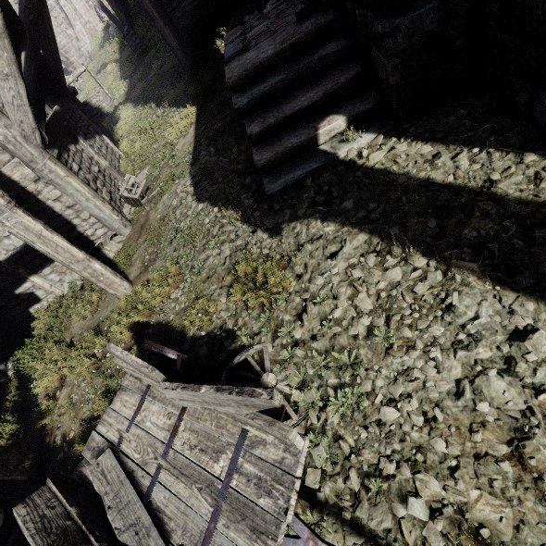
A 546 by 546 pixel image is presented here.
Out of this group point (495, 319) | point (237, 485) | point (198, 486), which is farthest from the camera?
point (495, 319)

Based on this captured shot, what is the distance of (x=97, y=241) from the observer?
25.7 feet

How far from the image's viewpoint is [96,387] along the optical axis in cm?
543

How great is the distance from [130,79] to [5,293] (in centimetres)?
1370

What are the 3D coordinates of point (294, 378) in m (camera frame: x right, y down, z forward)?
(0.27, 1.30, 3.64)

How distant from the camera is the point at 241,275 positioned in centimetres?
485

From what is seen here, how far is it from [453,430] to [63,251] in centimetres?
642

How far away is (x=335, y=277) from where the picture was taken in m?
4.08

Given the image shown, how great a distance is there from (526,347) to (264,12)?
9224 millimetres

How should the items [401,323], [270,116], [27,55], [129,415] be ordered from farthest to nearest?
1. [27,55]
2. [270,116]
3. [129,415]
4. [401,323]

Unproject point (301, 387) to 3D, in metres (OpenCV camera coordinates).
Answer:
(0.34, 1.38, 3.55)

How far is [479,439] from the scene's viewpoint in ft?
8.57

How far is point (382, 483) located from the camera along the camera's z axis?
2.76 meters

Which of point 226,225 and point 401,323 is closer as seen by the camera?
point 401,323

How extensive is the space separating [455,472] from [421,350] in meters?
1.09

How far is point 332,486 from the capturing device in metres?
2.96

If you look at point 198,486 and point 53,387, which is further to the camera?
point 53,387

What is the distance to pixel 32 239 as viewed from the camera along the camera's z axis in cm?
505

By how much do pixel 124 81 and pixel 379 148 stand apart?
16.8 m

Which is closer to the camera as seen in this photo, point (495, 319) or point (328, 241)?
point (495, 319)

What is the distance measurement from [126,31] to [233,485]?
20727 mm

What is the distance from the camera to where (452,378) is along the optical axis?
293 centimetres

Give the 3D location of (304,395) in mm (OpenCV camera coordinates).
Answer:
(374, 1449, 3472)
